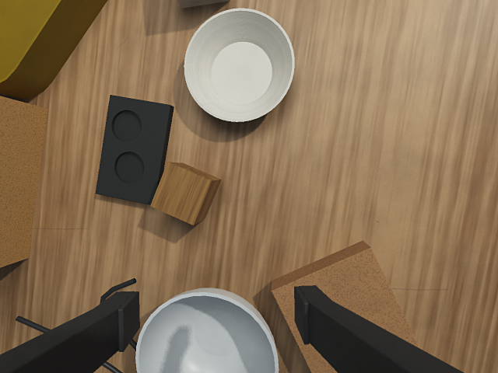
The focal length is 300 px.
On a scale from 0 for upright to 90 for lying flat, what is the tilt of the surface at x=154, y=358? 20°.
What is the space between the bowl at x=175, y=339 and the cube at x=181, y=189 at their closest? 2 in.
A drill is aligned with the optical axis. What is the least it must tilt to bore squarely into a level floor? 7°.
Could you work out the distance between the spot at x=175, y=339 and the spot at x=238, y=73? 10 in.
